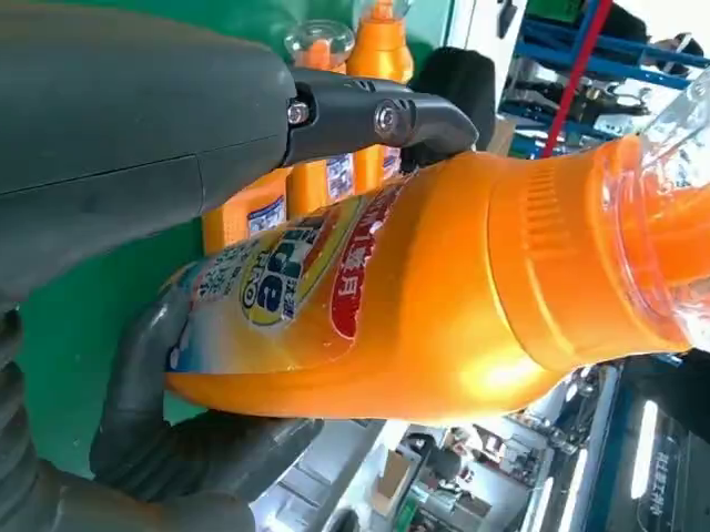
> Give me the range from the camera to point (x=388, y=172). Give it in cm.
About 60.1 cm
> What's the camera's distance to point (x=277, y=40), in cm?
About 42.9 cm
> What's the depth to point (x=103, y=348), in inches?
About 14.6 in
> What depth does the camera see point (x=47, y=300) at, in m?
About 0.312 m
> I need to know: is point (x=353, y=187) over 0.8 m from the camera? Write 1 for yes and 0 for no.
0
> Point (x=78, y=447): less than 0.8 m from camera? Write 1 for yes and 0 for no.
1
